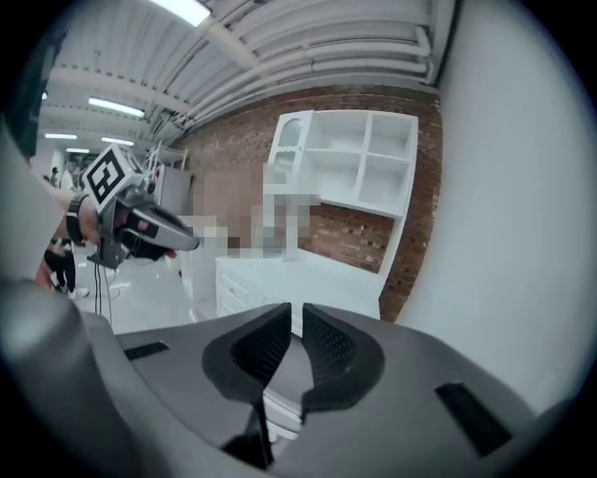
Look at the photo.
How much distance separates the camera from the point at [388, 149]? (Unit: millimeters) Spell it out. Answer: eight hundred forty-six millimetres
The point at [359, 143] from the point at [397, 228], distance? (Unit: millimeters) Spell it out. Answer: seven hundred two millimetres
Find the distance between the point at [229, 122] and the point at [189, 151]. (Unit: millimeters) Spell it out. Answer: one thousand three hundred sixty-two millimetres
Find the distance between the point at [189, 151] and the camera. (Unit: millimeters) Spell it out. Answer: two thousand two hundred sixteen millimetres
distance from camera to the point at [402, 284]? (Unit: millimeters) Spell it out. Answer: nine hundred thirty-one millimetres
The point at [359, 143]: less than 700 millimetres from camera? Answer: nope
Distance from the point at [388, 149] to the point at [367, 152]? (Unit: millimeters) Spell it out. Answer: three hundred twenty-seven millimetres
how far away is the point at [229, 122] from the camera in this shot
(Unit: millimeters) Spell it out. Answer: one thousand six hundred forty-five millimetres
